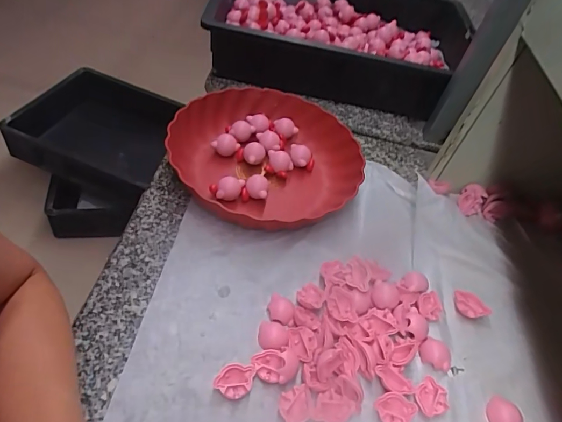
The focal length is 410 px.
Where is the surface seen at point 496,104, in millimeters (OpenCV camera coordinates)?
(245, -122, 485)

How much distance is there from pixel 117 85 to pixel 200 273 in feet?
4.488

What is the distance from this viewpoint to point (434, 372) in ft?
1.322

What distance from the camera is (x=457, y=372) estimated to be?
0.398 m

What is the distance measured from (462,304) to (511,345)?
0.055 metres

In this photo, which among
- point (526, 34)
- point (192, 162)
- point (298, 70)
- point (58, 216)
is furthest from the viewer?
point (58, 216)

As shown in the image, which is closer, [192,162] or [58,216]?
[192,162]

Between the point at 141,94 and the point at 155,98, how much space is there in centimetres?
5.4

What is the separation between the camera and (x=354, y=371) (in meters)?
0.383

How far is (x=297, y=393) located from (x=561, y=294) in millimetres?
329

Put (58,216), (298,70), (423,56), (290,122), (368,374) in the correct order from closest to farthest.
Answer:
(368,374) < (290,122) < (298,70) < (423,56) < (58,216)

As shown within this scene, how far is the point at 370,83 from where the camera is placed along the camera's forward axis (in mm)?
676

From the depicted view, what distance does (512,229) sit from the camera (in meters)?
0.525

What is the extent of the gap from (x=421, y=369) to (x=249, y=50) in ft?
1.751

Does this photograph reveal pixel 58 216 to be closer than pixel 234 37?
No

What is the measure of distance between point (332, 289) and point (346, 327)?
0.127 feet

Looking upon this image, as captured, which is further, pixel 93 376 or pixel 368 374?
pixel 368 374

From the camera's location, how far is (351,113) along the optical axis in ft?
2.222

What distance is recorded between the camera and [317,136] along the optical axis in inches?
23.67

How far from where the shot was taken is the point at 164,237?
17.88 inches

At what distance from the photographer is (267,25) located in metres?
0.726

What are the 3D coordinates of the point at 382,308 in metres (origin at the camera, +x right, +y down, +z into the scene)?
(0.103, 0.100, 0.427)

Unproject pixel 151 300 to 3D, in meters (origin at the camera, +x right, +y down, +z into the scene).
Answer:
(-0.129, 0.089, 0.399)
